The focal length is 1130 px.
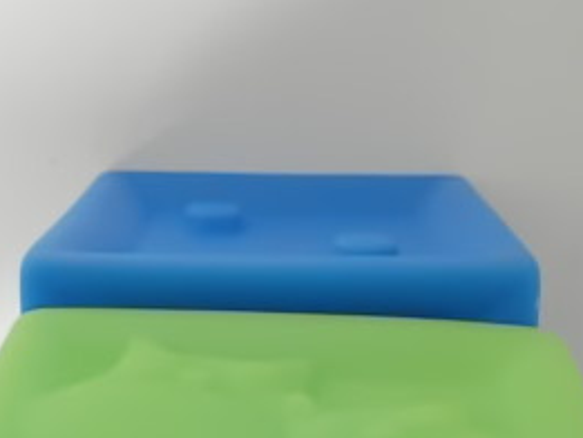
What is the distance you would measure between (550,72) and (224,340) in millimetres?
81

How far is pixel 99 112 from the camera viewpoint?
163 millimetres

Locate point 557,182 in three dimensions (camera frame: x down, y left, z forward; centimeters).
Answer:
(-0.5, -3.8, 16.4)

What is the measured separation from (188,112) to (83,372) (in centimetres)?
7.5

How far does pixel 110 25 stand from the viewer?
0.160 m

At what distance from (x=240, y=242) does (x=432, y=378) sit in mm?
36

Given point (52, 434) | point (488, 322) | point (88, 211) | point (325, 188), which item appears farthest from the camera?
point (325, 188)

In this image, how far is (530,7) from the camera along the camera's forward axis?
15.9 centimetres

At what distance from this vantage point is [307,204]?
14.9 centimetres

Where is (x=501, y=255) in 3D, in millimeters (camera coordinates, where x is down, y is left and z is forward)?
(4, -22, 119)

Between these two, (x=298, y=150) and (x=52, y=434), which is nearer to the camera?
(x=52, y=434)

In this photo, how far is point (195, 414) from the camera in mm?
87

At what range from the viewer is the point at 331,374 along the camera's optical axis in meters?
0.095

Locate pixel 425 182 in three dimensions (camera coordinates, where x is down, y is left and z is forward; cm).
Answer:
(-0.5, -1.9, 16.1)

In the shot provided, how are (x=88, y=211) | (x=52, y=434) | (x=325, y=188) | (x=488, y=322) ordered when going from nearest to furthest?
(x=52, y=434) < (x=488, y=322) < (x=88, y=211) < (x=325, y=188)

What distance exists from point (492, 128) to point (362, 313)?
0.187 feet

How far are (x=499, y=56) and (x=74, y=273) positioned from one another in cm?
7.4

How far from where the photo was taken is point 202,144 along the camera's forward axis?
16.3 centimetres

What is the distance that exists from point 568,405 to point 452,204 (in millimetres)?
59

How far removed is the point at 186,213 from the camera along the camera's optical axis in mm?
141

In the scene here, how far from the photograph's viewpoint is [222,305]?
11.5 centimetres

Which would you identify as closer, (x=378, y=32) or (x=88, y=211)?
(x=88, y=211)

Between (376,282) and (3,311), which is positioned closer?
(376,282)
